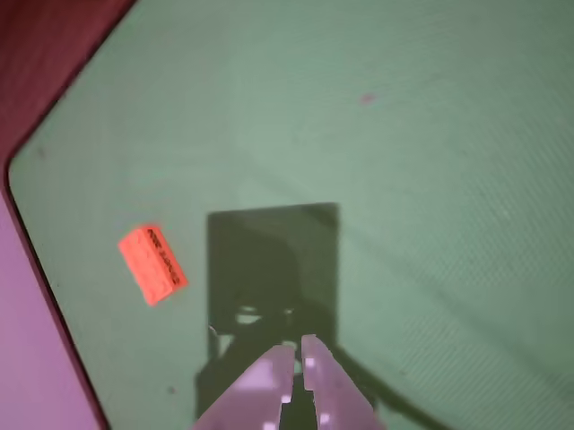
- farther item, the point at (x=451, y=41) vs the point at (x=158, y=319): The point at (x=158, y=319)
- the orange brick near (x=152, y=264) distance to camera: 14.8 cm
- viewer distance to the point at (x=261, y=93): 12.4 cm
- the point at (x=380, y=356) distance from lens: 10.7 cm
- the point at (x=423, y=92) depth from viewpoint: 9.6 cm
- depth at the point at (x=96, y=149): 17.6 cm
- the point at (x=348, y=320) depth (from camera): 11.2 cm
